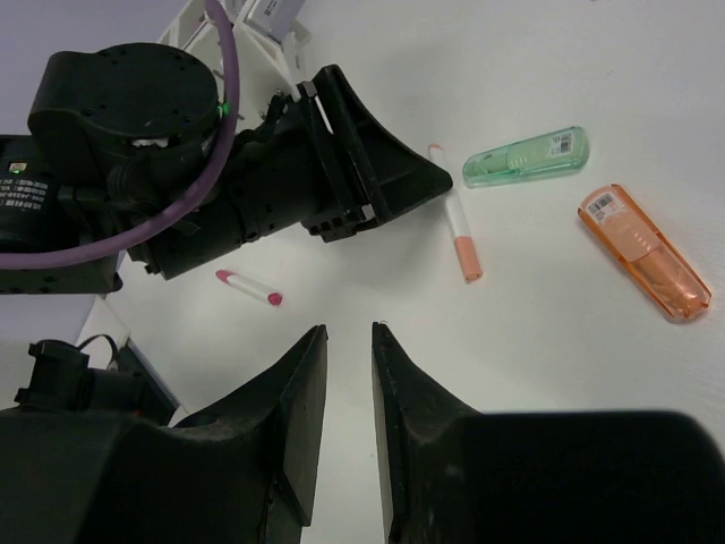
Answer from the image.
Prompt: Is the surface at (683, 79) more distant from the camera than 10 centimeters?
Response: Yes

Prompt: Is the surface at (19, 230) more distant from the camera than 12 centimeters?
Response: Yes

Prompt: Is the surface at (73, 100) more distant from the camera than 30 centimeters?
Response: No

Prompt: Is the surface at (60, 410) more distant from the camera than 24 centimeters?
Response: Yes

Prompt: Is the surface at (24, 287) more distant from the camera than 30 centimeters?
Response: No

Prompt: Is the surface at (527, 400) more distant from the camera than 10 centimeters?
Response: Yes

